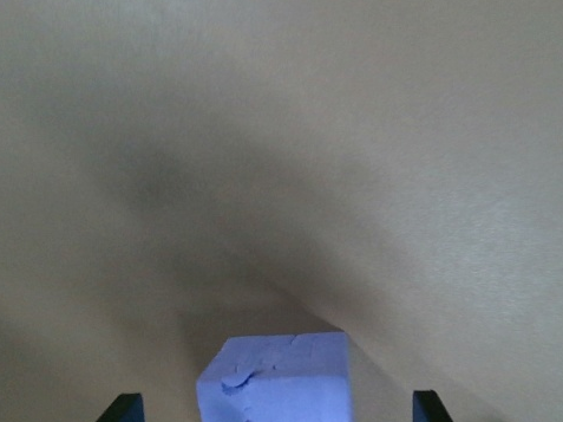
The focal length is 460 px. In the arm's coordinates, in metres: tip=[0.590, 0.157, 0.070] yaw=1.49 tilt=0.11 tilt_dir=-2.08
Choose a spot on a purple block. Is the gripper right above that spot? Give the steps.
Purple block: at (274, 394)
Where the gripper would land: (280, 394)
Gap right in the image ~ -0.002 m
Gap up in the image ~ 0.000 m
Image right, in the arm's axes = (cos(yaw), sin(yaw)) = (cos(1.49), sin(1.49)) = (0.081, 0.997)
Image up, in the arm's axes = (-sin(yaw), cos(yaw)) = (-0.997, 0.081)
Move = gap right * image right + gap up * image up = -0.002 * (0.081, 0.997) + 0.000 * (-0.997, 0.081) = (0.000, -0.002) m
Goal = tip + move = (0.590, 0.157) + (0.000, -0.002) = (0.590, 0.155) m
Distance to move = sqrt(0.000**2 + (-0.002)**2) = 0.002 m
Lined up (within 0.02 m)? 0.002 < 0.02, so yes
